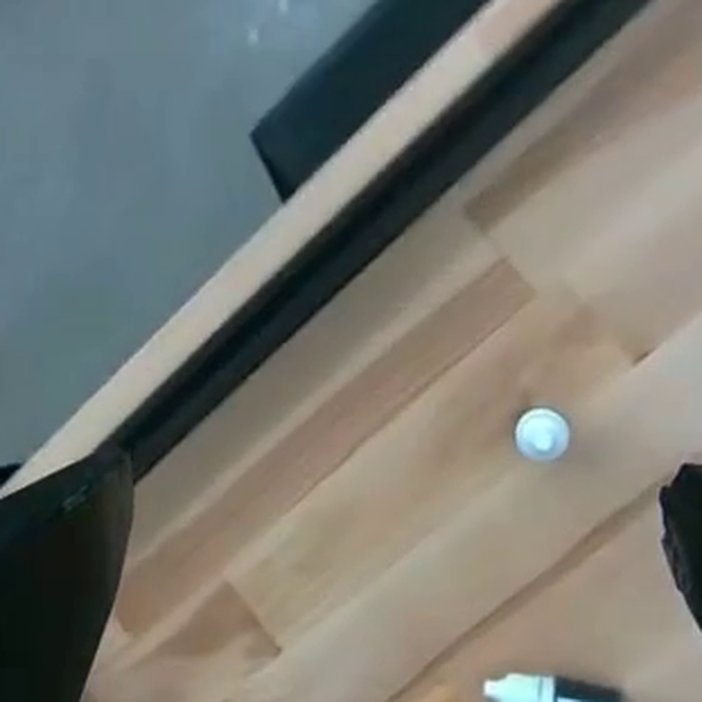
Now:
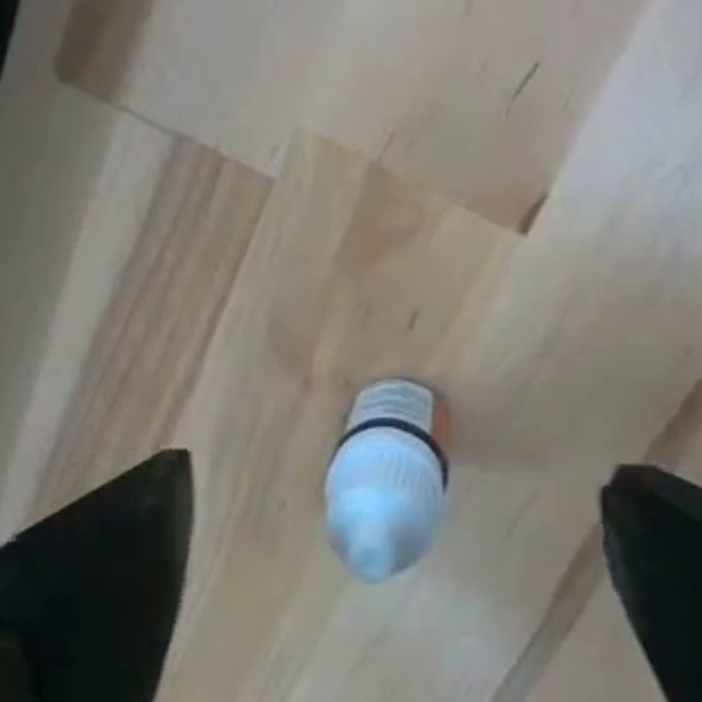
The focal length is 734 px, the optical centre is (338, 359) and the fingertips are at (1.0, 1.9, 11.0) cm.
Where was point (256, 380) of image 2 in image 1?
[484, 378]
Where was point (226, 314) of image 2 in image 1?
[485, 342]
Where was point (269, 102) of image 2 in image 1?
[551, 261]
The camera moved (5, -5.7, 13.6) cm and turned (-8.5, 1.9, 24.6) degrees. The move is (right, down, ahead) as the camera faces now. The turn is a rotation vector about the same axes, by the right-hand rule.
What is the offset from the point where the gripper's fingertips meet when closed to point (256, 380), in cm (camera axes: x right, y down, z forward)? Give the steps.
Match in image 1: (484, 378)
Lens distortion: small
Corrected for the turn = (484, 378) rotated by (8.5, -1.9, -24.6) degrees = (433, 214)
Parallax in x = 433 − 256 = 177 px
Pixels from centre = 433 − 338 = 95 px
Depth = (focal length × move right − pixels from centre × move ahead) ÷ parallax = (734 × 5 − 95 × 13.6) ÷ 177 = (3670 − 1292) ÷ 177 = 2378 ÷ 177 = 13.4 cm
Right of the camera = (x − centre x) × depth ÷ focal length = (256 − 338) × 13.4 ÷ 734 = -1.5 cm
Down from the camera = (y − centre y) × depth ÷ focal length = (380 − 359) × 13.4 ÷ 734 = 0.4 cm
From the fingertips = (right, down, depth) − fingertips = (-1.5, 0.4, 13.4) − (1.0, 1.9, 11.0) = (-2.5, -1.5, 2.4) cm
Between the fingers? no
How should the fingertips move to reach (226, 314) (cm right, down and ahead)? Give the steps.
Match in image 1: (485, 342)
Lens distortion: small
Corrected for the turn = (485, 342) rotated by (8.5, -1.9, -24.6) degrees = (419, 180)
Parallax in x = 419 − 226 = 193 px
Pixels from centre = 419 − 338 = 81 px
Depth = (focal length × move right − pixels from centre × move ahead) ÷ parallax = (734 × 5 − 81 × 13.6) ÷ 193 = (3670 − 1101.6) ÷ 193 = 2568.4 ÷ 193 = 13.3 cm
Right of the camera = (x − centre x) × depth ÷ focal length = (226 − 338) × 13.3 ÷ 734 = -2.0 cm
Down from the camera = (y − centre y) × depth ÷ focal length = (314 − 359) × 13.3 ÷ 734 = -0.8 cm
From the fingertips = (right, down, depth) − fingertips = (-2.0, -0.8, 13.3) − (1.0, 1.9, 11.0) = (-3.0, -2.7, 2.3) cm
Between the fingers? no
